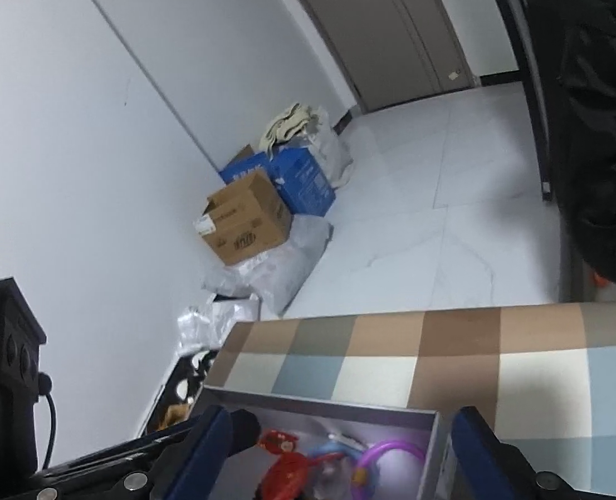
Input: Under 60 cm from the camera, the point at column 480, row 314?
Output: Yes
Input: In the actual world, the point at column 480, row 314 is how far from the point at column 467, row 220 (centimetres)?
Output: About 83.6 cm
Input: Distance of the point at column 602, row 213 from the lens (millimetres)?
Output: About 273 mm
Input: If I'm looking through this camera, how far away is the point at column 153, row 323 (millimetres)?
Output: About 1027 mm
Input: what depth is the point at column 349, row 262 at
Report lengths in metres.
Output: About 1.106 m
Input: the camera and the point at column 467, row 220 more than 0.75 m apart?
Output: Yes
